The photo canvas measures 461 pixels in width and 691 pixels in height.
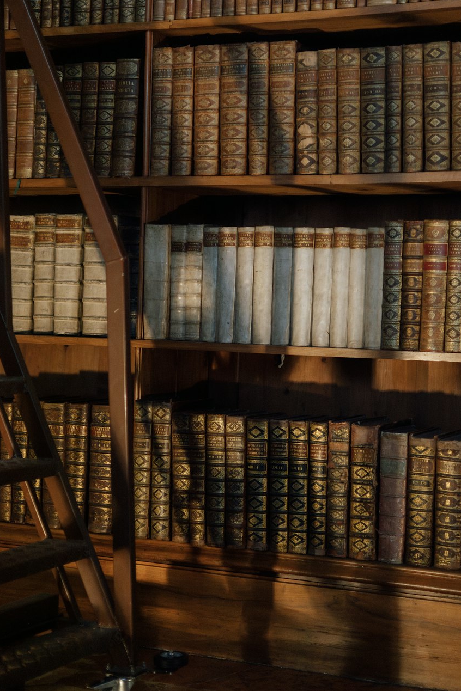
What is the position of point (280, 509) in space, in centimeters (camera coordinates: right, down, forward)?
(12, 40, 214)

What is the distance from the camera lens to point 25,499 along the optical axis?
6.67 feet

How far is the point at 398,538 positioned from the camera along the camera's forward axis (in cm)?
205

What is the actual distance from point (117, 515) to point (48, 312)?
72cm

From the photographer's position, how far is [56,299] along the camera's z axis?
2.33 m

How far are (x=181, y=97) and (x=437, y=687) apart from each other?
153cm

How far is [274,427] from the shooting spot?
7.03 feet

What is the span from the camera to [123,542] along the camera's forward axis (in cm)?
182

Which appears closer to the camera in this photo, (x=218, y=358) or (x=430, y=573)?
(x=430, y=573)

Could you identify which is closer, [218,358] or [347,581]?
[347,581]

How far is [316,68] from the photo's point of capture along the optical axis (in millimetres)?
2080

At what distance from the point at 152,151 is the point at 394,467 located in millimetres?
970

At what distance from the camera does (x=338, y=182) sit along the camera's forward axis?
2047 mm

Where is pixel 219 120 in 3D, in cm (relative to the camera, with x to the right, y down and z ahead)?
(-3, -55, 216)

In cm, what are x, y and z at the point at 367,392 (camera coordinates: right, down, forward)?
(36, 13, 236)

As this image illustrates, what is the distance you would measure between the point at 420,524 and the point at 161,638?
2.44ft

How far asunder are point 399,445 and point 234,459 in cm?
40

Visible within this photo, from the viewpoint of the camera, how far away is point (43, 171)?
2321 millimetres

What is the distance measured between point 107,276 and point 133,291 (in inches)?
16.8

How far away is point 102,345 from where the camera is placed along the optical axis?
224 centimetres
